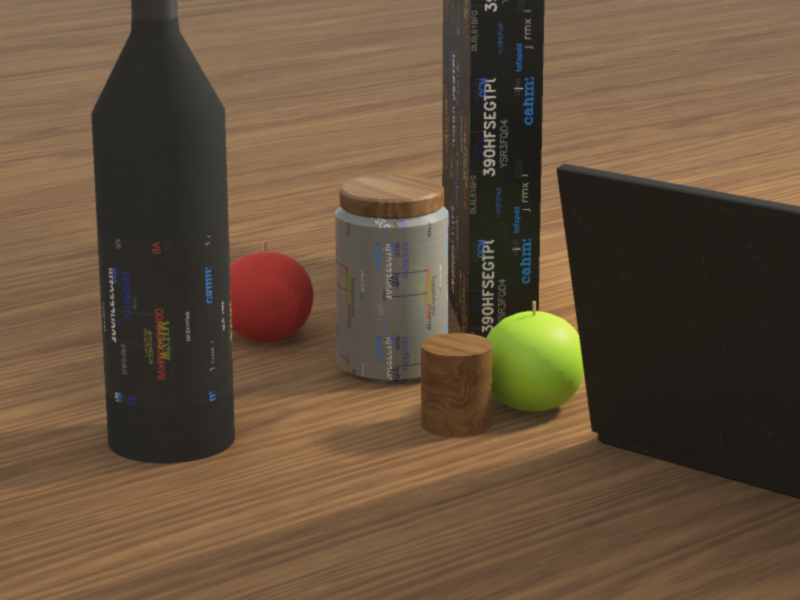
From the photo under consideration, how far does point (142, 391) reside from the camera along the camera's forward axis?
132.9 cm

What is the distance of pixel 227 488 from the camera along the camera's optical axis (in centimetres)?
130.2

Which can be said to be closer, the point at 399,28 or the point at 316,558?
the point at 316,558

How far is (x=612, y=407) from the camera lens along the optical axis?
135.1 cm

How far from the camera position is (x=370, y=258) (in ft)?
4.783

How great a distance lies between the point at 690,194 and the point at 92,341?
0.570 meters

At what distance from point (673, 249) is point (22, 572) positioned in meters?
0.446

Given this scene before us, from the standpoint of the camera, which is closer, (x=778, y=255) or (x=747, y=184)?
(x=778, y=255)

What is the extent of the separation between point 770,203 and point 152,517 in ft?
1.413

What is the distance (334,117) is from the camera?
7.816ft

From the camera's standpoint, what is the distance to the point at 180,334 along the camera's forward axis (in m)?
1.317

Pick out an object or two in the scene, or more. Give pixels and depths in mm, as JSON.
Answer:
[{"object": "cylinder", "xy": [456, 385], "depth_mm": 1376}]

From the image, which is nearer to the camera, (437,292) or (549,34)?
(437,292)

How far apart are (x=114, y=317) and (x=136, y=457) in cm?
9.8

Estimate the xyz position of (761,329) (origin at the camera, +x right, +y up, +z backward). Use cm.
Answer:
(22.4, -1.8, -123.4)

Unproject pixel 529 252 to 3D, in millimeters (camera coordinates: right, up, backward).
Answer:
(101, 37, -1549)

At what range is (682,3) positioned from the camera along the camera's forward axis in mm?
3188

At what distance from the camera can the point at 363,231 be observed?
1454mm
